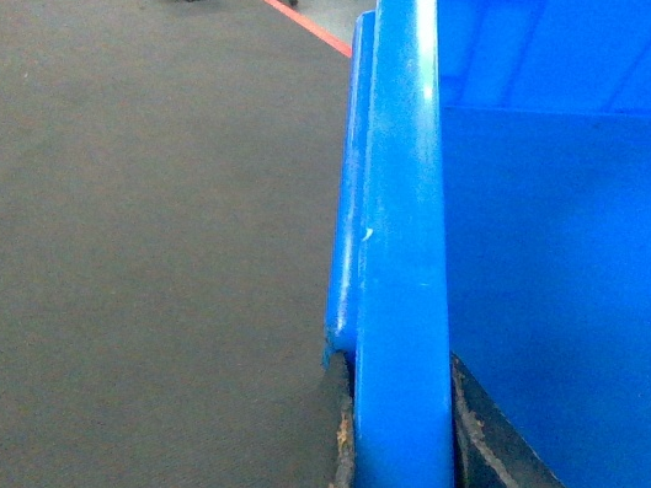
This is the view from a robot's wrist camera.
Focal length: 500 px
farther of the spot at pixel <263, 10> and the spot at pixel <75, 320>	The spot at pixel <263, 10>.
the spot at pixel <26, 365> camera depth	38.1cm.
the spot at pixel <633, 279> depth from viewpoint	26.6cm.
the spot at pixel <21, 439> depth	33.4cm.
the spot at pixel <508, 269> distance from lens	26.9cm.
